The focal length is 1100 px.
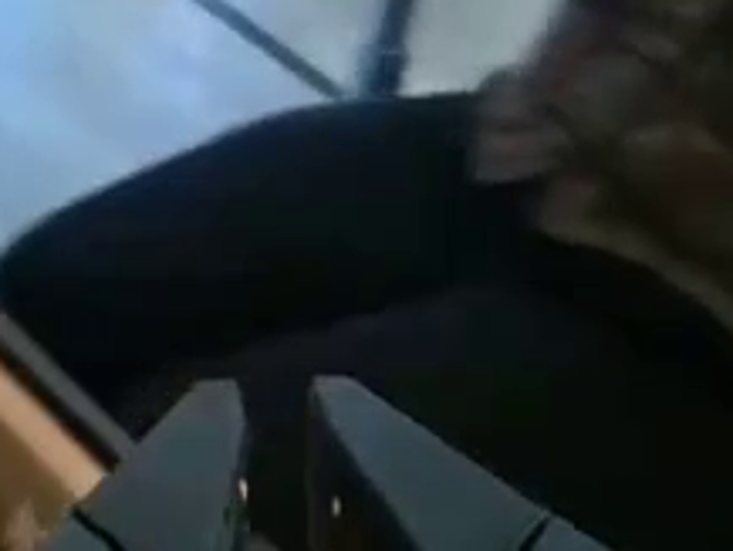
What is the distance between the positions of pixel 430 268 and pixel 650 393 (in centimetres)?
14.4

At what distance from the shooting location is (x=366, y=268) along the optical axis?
68.5 cm

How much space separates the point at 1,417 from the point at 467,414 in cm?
42.0

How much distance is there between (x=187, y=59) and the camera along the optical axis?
203.3cm

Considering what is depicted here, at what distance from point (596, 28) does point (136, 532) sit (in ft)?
2.061

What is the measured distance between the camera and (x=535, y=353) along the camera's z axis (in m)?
0.638

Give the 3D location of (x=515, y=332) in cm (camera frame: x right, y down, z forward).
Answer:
(8.1, 3.2, 64.5)

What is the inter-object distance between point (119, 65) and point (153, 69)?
0.230 feet

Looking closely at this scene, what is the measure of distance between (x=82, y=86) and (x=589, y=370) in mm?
1387

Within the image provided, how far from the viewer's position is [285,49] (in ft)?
7.261

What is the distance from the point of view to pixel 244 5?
2268mm

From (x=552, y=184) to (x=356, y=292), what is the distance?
0.133m

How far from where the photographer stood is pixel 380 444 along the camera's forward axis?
0.289 ft

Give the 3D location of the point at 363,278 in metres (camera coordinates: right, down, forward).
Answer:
(-0.005, 0.002, 0.683)

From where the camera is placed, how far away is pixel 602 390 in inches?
25.11

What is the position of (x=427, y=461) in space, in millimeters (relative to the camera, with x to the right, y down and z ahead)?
(4, 14, 85)

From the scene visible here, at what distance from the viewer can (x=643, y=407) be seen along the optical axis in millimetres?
642

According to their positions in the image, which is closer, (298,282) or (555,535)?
(555,535)

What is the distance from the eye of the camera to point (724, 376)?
0.664 metres

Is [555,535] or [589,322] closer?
[555,535]
